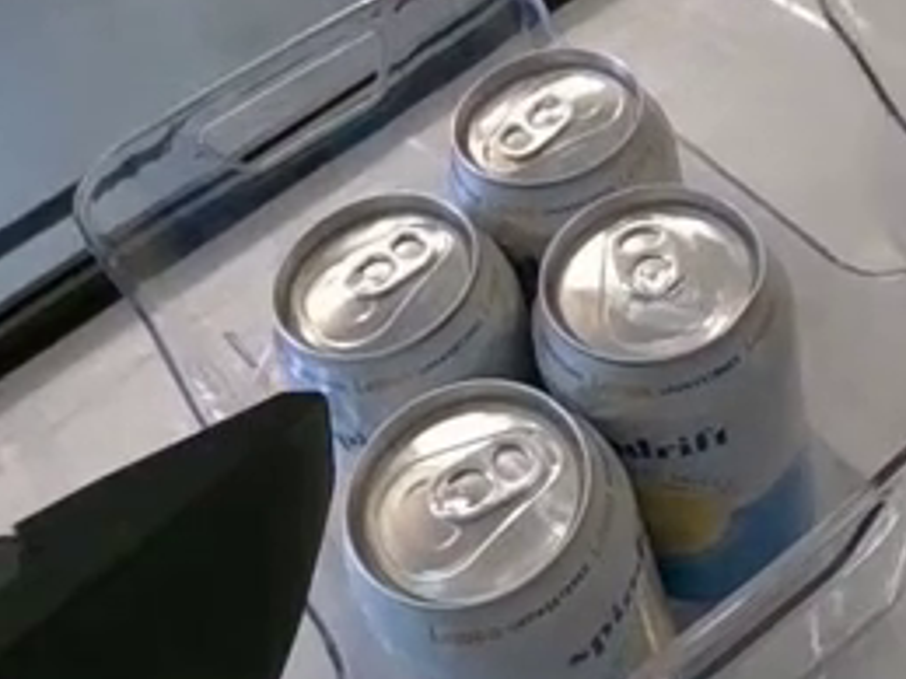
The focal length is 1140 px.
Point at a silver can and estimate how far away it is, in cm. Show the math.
Location: (400, 309)
Opposite edges: (283, 361), (502, 260)
Span in pixels = sqrt((502 - 283)**2 + (361 - 260)**2) = 241 px
Physical span ~ 6.1 cm
Distance from the camera = focal length * physical span / span in pixels = 1140 * 6.1 / 241 = 28.9 cm
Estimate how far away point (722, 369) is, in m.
0.27
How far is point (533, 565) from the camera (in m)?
0.23
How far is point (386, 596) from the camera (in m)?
0.24
